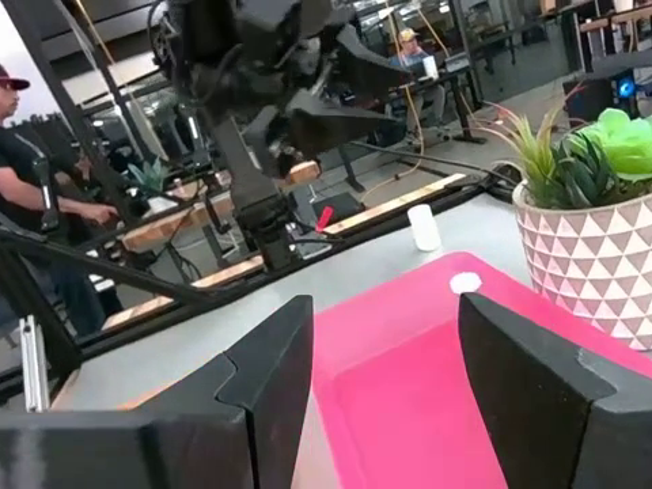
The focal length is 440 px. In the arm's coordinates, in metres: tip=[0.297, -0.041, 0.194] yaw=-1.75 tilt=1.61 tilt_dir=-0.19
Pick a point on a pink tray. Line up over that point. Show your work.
Pink tray: at (402, 421)
Going straight down, the gripper lands: below the image
Error right in the image ≈ -0.035 m
Error up in the image ≈ 0.190 m
Image right, in the arm's axes = (cos(yaw), sin(yaw)) = (cos(-1.75), sin(-1.75)) = (-0.178, -0.984)
Image up, in the arm's axes = (-sin(yaw), cos(yaw)) = (0.984, -0.178)
Move = error right × image right + error up × image up = -0.035 × (-0.178, -0.984) + 0.190 × (0.984, -0.178) = (0.193, 0.001) m
New position = tip + move = (0.297, -0.041) + (0.193, 0.001) = (0.490, -0.040) m
Distance to move = √(0.193² + 0.001²) = 0.193 m
Lined up before the move (within 0.02 m)? 0.193 ≥ 0.02, so no
